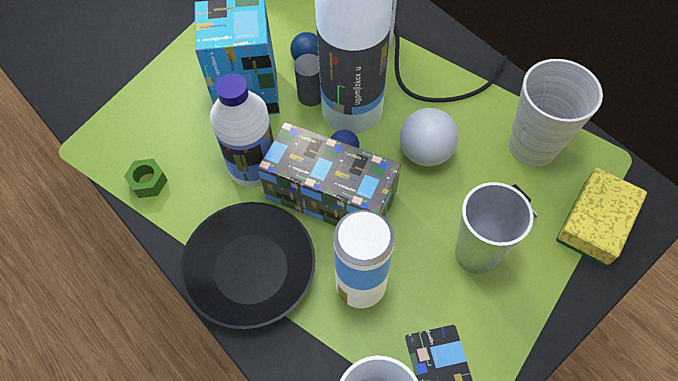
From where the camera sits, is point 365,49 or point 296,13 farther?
point 296,13

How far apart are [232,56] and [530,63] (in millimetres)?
783

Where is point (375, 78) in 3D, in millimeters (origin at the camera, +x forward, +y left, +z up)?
(634, -40, 122)

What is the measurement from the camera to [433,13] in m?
0.806

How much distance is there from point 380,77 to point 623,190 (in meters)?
0.291

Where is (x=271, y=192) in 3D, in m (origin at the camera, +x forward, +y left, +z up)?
(0.651, 0.075, -0.002)

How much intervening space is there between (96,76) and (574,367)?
40.72 inches

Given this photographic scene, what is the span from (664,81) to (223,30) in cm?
76.4

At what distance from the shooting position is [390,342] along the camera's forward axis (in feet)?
1.953

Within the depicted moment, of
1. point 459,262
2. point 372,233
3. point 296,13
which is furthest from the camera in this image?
point 296,13

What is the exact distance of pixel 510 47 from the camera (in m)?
1.228

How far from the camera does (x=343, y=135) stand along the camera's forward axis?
67.0 cm

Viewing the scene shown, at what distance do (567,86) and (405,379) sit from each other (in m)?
0.363

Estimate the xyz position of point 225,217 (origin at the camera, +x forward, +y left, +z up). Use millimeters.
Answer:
(642, 125, -29)

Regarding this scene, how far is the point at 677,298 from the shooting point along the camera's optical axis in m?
1.252

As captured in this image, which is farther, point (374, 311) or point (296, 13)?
point (296, 13)

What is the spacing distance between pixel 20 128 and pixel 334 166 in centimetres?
118.7

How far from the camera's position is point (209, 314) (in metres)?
0.589

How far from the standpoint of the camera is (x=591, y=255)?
2.059ft

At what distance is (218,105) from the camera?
0.580 metres

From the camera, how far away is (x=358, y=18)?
54.6 cm

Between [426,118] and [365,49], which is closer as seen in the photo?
[365,49]

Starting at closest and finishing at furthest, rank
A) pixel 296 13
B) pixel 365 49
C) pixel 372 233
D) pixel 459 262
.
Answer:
pixel 372 233
pixel 365 49
pixel 459 262
pixel 296 13
